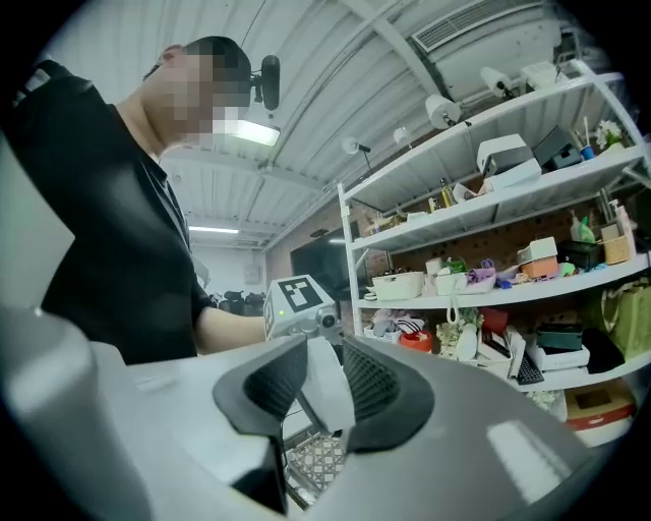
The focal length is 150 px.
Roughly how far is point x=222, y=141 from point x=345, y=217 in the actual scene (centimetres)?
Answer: 171.1 cm.
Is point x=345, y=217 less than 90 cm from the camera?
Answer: No.
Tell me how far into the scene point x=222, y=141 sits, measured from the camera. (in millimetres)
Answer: 1321 mm.
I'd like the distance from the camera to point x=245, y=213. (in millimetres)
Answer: 2993 mm.
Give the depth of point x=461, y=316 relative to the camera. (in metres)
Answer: 0.656 m.
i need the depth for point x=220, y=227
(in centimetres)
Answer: 297.3 cm.
